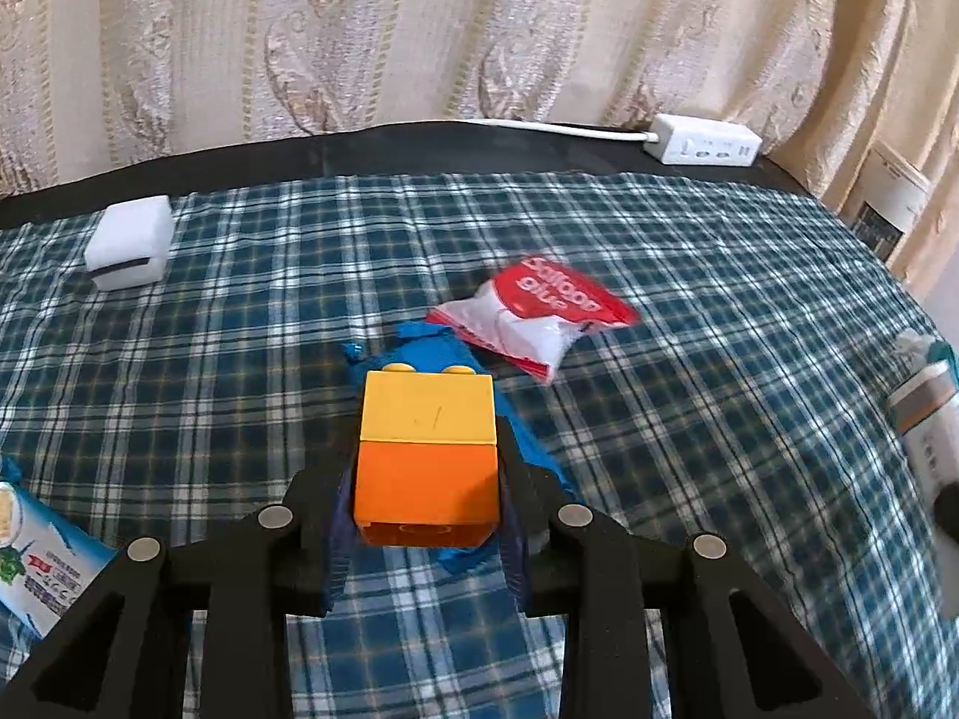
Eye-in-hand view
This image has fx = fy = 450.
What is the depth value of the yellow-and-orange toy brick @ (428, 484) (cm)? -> 9.5 centimeters
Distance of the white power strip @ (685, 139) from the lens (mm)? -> 376 millimeters
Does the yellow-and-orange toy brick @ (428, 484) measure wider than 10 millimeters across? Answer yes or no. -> yes
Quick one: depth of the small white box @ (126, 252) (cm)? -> 20.4 centimeters
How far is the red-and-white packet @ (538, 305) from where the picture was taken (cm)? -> 19.8 centimeters
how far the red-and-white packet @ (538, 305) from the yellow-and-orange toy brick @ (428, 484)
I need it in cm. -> 12.2 centimeters
